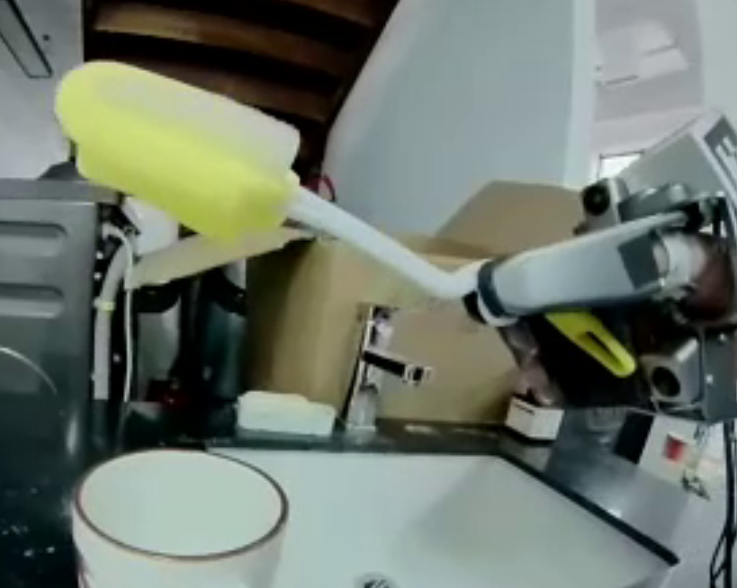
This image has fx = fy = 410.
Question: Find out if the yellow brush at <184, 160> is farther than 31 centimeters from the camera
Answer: no

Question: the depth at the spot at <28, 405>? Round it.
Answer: From where the picture was taken, the spot at <28, 405> is about 36 centimeters away.

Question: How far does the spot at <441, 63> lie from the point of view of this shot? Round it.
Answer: In this image, the depth of the spot at <441, 63> is roughly 162 centimeters.

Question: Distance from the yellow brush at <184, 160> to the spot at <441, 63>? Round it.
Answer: Going straight from the spot at <441, 63> to the yellow brush at <184, 160> covers 176 centimeters.

